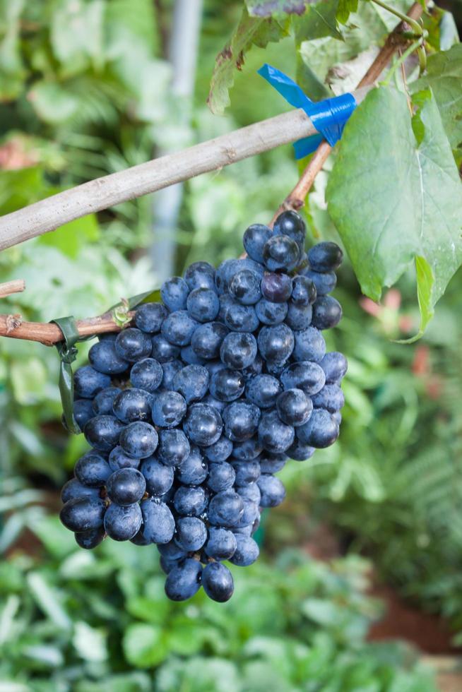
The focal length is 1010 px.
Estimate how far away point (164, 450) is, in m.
0.508
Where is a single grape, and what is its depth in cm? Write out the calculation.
Position in the image: (83, 513)
Edges: (60, 518), (105, 509)
Apparent size = sqrt((105 - 60)^2 + (518 - 509)^2) = 46 px
True size ≈ 2.3 cm
Depth = focal length * true size / apparent size = 1010 * 2.3 / 46 = 50.5 cm
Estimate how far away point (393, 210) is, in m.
0.496
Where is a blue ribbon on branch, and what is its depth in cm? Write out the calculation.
Position in the image: (316, 111)
Edges: (262, 66), (341, 135)
Apparent size = sqrt((341 - 262)^2 + (135 - 66)^2) = 105 px
True size ≈ 5.6 cm
Depth = focal length * true size / apparent size = 1010 * 5.6 / 105 = 53.9 cm
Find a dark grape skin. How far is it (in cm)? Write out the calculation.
Position in the image: (157, 521)
Edges: (150, 498), (163, 543)
Apparent size = sqrt((163 - 150)^2 + (543 - 498)^2) = 47 px
True size ≈ 2.4 cm
Depth = focal length * true size / apparent size = 1010 * 2.4 / 47 = 51.6 cm
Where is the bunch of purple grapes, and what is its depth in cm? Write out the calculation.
Position in the image: (210, 409)
Edges: (136, 544), (303, 222)
Apparent size = sqrt((303 - 136)^2 + (544 - 222)^2) = 363 px
True size ≈ 18.8 cm
Depth = focal length * true size / apparent size = 1010 * 18.8 / 363 = 52.3 cm
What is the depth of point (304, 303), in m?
0.521
